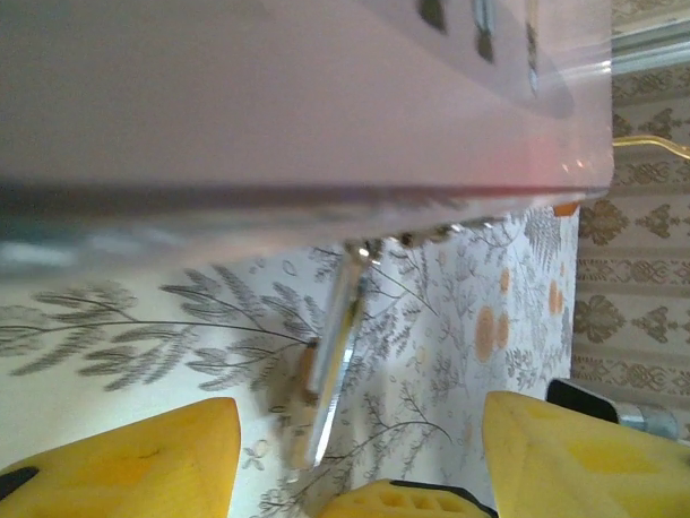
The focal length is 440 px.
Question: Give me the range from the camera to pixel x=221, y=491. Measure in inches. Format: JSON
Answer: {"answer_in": 3.2}

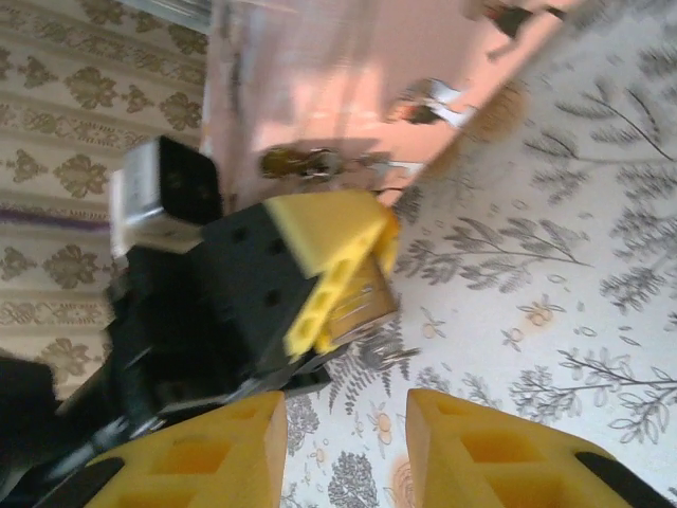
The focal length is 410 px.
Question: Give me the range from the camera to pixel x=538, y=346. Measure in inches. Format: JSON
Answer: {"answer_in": 6.7}

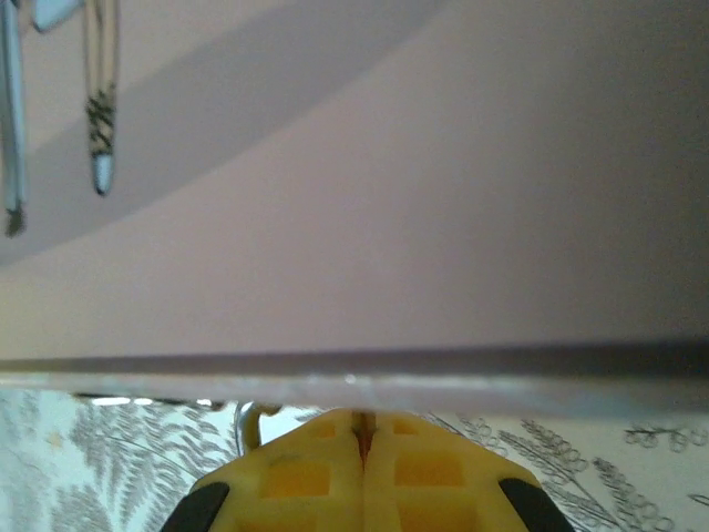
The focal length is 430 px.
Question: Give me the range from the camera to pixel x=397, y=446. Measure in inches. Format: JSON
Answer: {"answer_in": 2.9}

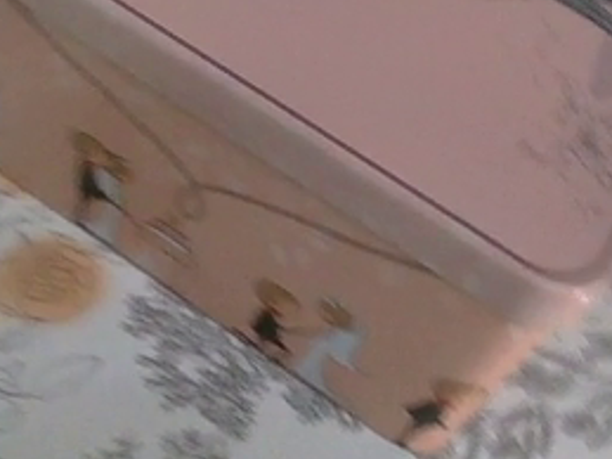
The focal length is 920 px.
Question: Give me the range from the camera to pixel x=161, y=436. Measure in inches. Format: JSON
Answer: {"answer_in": 9.2}

